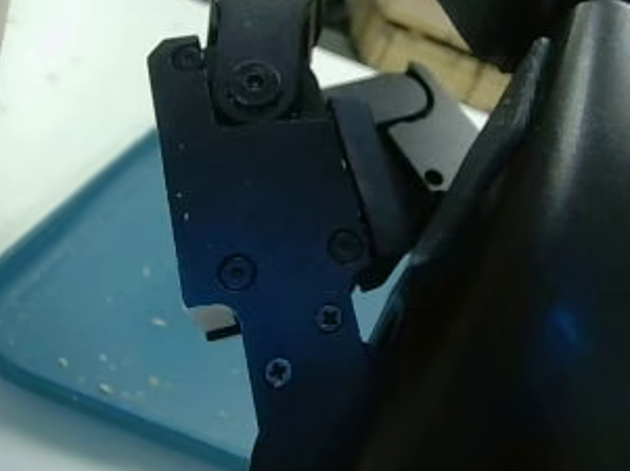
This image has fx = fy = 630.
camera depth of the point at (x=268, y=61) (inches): 3
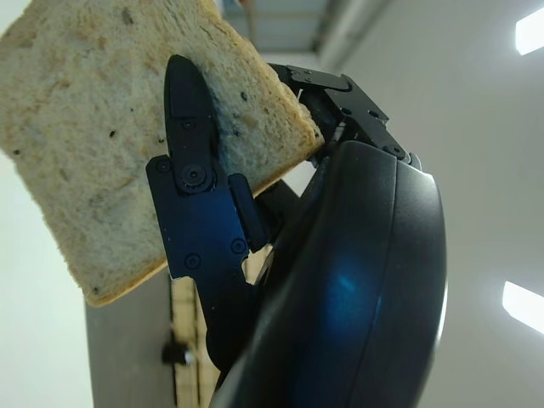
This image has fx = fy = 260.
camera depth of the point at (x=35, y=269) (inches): 17
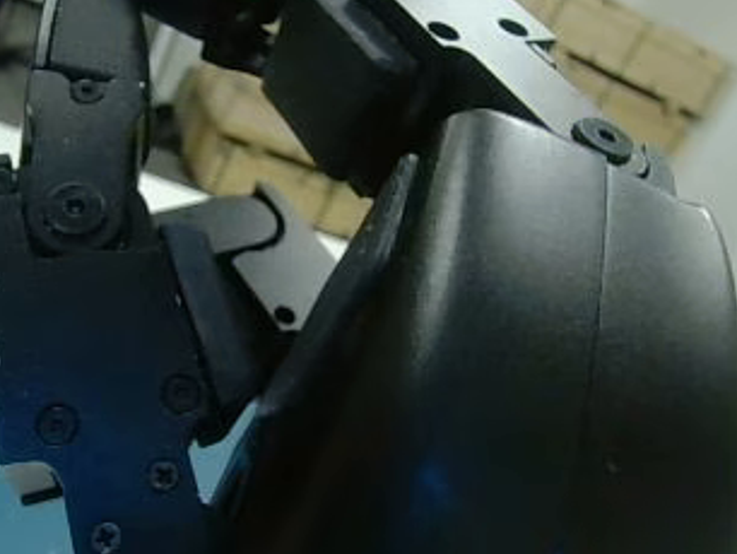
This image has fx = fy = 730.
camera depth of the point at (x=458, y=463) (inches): 2
